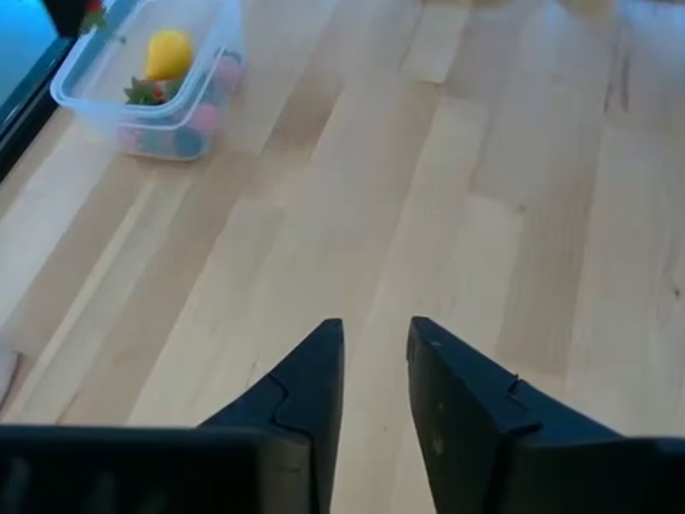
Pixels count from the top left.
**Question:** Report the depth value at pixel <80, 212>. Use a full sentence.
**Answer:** The estimated depth of pixel <80, 212> from the camera is 404 millimetres.

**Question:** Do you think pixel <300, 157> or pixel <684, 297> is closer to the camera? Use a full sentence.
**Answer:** From the camera's viewpoint, the closer of pixel <300, 157> and pixel <684, 297> is pixel <684, 297>.

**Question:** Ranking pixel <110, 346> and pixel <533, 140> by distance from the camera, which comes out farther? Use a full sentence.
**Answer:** Looking at pixel <110, 346> and pixel <533, 140>, the one further back is pixel <533, 140>.

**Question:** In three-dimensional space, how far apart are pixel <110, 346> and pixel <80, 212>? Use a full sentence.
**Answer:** Pixel <80, 212> lies at a distance from pixel <110, 346> of about 137 millimetres.

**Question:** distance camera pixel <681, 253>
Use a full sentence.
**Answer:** The depth of pixel <681, 253> is 348 millimetres.

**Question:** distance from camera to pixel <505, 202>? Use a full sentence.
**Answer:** From the lens, pixel <505, 202> is about 378 millimetres away.

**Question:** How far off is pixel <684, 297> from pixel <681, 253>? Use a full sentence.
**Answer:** The distance of pixel <681, 253> from pixel <684, 297> is about 36 millimetres.

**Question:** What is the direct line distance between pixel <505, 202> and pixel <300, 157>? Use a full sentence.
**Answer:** A straight line from pixel <505, 202> to pixel <300, 157> would be 179 millimetres long.

